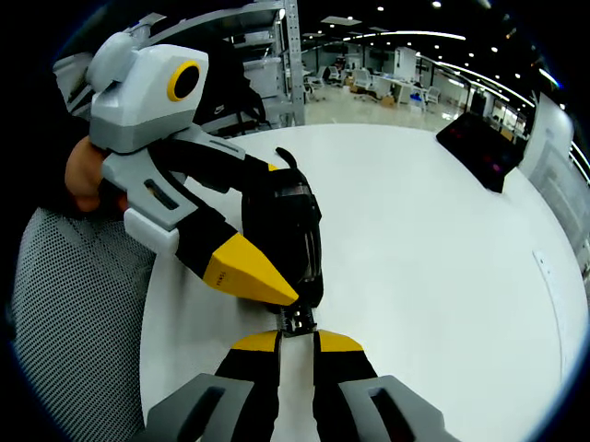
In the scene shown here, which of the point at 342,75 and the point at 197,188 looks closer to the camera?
the point at 197,188

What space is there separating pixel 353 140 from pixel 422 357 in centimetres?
36.1

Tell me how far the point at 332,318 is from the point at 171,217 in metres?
0.13

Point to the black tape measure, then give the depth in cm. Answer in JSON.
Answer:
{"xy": [285, 222], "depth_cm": 10.6}

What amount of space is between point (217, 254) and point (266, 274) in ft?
0.09

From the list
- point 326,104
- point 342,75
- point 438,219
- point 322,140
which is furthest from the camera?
point 342,75

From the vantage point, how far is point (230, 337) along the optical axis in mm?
135

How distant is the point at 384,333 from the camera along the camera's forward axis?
12.9 centimetres

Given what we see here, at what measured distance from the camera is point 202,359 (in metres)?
0.12

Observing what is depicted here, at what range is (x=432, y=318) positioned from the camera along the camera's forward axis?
129 mm

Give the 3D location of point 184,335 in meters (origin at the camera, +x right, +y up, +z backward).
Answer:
(-0.098, -0.089, -0.133)

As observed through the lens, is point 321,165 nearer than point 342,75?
Yes

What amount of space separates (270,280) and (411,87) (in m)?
4.63

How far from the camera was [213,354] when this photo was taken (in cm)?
12.4

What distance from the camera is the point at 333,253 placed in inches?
7.10

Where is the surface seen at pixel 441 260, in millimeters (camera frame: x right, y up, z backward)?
(151, -27, -164)

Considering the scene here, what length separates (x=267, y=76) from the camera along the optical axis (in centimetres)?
80.5

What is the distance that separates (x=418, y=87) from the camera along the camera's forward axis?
104.47 inches
